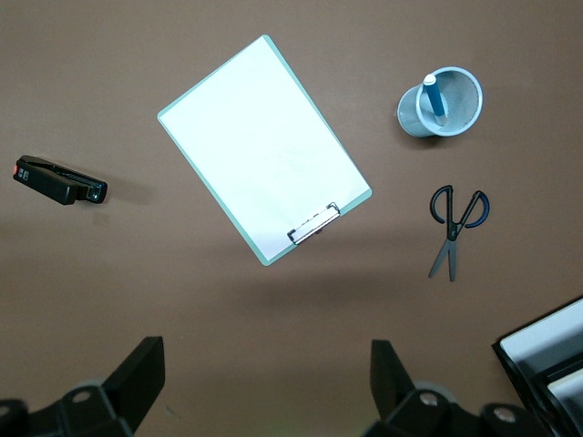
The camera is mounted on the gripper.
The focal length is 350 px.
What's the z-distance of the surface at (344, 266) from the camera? 60.2cm
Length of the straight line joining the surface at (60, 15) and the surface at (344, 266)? 61.1cm
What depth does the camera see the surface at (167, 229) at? 59.9cm
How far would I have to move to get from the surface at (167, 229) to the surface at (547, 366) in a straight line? 68.9cm
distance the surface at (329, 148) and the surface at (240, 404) 48.4cm
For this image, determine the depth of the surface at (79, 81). 56.7cm
